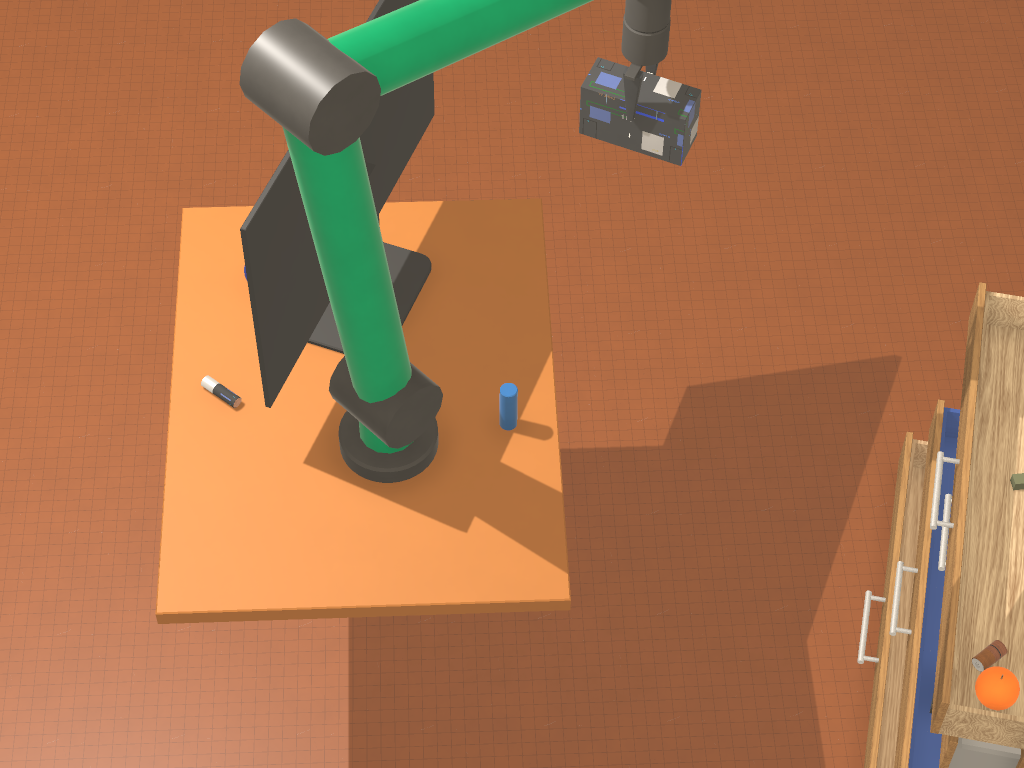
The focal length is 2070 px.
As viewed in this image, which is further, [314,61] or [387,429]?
[387,429]

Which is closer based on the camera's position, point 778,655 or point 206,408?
point 206,408

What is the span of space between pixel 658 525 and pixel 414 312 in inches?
33.48

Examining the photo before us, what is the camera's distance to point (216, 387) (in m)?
3.04

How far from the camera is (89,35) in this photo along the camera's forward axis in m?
4.55

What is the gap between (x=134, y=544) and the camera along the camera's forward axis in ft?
12.32

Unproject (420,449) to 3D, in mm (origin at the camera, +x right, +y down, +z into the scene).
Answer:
(-131, 93, 2955)

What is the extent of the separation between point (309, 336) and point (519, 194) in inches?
54.00

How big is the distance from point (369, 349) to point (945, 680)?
0.97 metres

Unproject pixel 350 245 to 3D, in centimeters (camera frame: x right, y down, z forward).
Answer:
(-19.8, -17.0, 253.6)

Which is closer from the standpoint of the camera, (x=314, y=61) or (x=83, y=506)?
(x=314, y=61)

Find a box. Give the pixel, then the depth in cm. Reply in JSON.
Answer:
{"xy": [654, 114], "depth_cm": 289.8}

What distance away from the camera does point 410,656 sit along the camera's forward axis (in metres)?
3.62

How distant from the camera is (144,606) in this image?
12.070 feet

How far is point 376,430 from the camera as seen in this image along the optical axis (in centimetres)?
286.2

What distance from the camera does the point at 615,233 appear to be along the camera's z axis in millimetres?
4217

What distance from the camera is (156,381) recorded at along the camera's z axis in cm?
397.9

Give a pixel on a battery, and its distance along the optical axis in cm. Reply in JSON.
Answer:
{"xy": [221, 391], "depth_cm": 303.4}

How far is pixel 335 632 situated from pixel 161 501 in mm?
433
